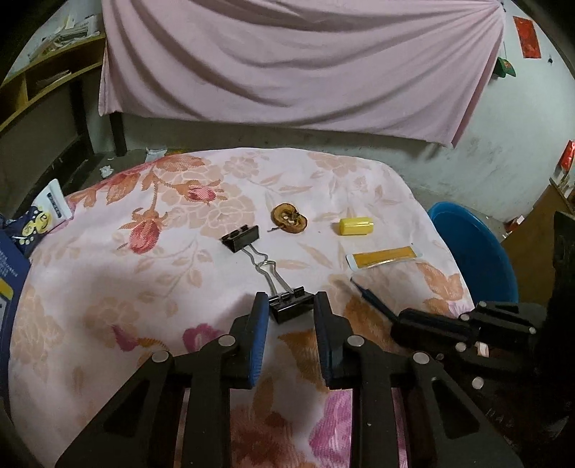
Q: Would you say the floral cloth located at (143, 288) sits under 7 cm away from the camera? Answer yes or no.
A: No.
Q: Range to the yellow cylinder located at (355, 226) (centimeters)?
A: It's about 19.1 cm away.
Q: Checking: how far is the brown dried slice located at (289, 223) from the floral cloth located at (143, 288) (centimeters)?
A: I get 12.2 cm.
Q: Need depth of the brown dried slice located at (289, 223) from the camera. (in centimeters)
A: Close to 18.3 cm.
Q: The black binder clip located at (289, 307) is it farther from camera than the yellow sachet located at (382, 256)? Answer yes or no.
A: No.
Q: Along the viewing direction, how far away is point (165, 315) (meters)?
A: Its depth is about 0.102 m.
